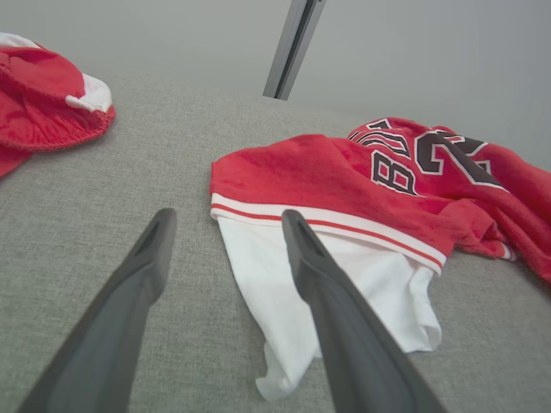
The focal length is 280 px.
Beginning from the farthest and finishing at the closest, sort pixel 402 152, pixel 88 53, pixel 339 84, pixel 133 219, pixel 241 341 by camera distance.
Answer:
pixel 339 84 → pixel 88 53 → pixel 402 152 → pixel 133 219 → pixel 241 341

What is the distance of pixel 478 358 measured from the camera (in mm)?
182

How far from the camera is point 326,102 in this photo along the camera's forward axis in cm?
71.5

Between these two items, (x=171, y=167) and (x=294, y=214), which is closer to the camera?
(x=294, y=214)

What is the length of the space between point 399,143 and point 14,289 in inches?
11.48

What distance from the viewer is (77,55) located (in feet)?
1.785

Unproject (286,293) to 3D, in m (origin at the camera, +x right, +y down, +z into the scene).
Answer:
(0.005, 0.047, 0.155)

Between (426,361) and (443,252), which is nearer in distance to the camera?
(426,361)

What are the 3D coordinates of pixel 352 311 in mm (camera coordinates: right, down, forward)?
(18, 25, 70)

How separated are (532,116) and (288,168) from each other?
918 millimetres

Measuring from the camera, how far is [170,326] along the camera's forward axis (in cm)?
13.2

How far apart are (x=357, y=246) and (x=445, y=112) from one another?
0.738m

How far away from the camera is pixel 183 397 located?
11.7 cm

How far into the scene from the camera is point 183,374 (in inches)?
4.81

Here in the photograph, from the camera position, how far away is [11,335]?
0.347ft

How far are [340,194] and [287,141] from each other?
0.054m

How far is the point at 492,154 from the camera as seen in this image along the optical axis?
0.271 m

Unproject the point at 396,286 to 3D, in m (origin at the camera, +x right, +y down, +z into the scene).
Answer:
(0.073, 0.048, 0.181)

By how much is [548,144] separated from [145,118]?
3.603 ft

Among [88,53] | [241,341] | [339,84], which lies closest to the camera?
[241,341]

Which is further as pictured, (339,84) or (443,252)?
(339,84)

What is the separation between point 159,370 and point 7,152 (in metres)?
0.166

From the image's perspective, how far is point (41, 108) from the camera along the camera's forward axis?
181mm
